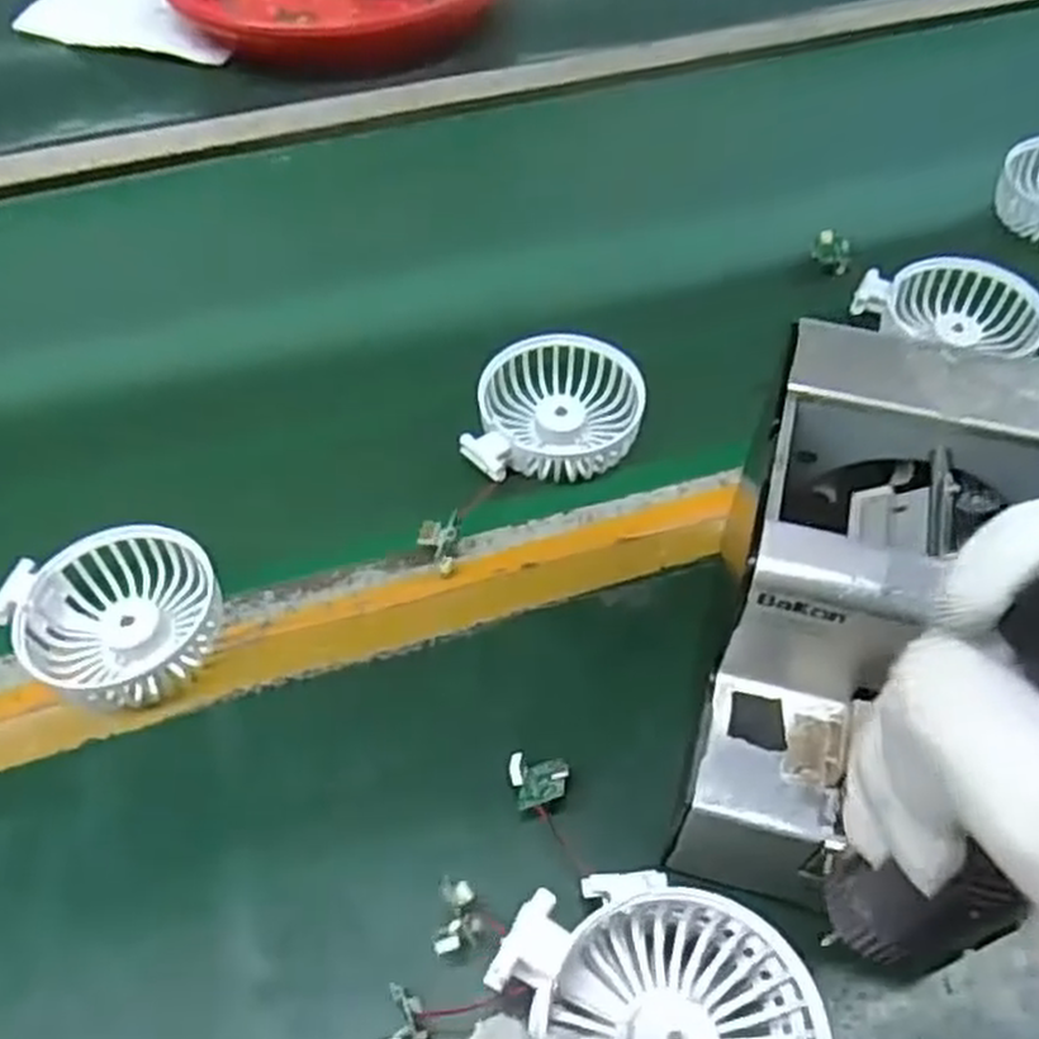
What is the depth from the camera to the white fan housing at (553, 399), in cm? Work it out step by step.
Edges: (460, 436), (638, 436)
Actual size parallel to the image plane ≈ 9.7 cm
Size in pixels = 638 - 460 = 178 px
Focal length ≈ 950 px
Distance = focal length × actual size / size in pixels = 950 × 9.7 / 178 = 51.8 cm
